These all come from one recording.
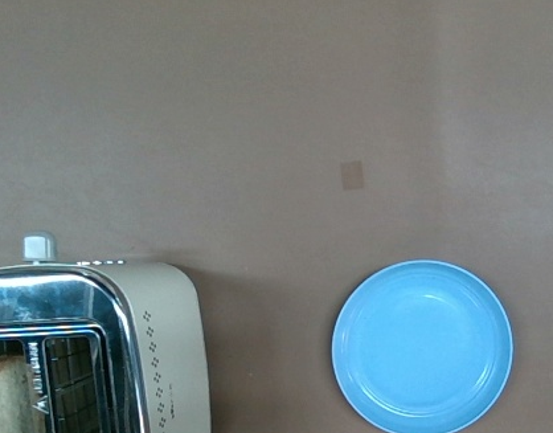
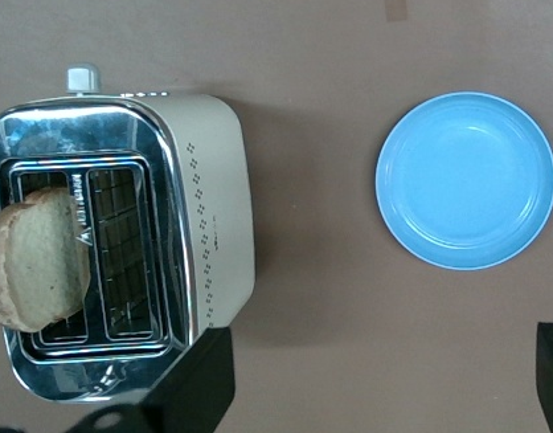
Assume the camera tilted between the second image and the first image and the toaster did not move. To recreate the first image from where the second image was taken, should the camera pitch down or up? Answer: up
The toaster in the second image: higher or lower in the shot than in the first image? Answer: higher
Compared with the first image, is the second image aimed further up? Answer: no
